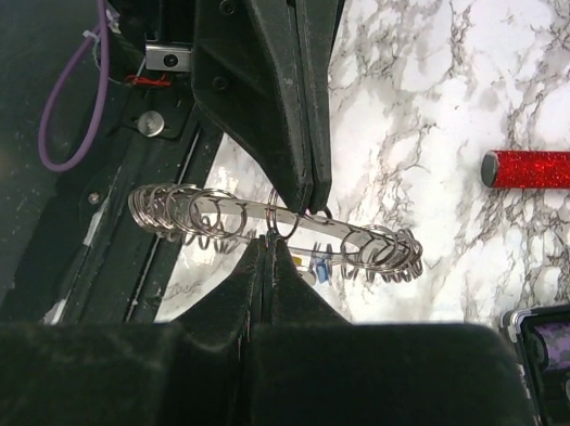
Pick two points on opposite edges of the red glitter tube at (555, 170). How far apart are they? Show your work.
Physical size ≈ 3.6 cm
Edge pixels: (555, 187), (556, 152)
Apparent size = √((556 − 555)² + (187 − 152)²) = 35 px
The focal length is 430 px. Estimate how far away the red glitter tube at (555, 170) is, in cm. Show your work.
Depth = focal length × physical size ÷ apparent size = 430 × 3.6 ÷ 35 = 44.2 cm
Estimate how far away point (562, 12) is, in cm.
50.5
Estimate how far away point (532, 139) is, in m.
0.465
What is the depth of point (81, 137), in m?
0.473
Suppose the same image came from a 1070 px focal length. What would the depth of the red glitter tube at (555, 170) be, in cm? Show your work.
Depth = focal length × physical size ÷ apparent size = 1070 × 3.6 ÷ 35 = 110.1 cm
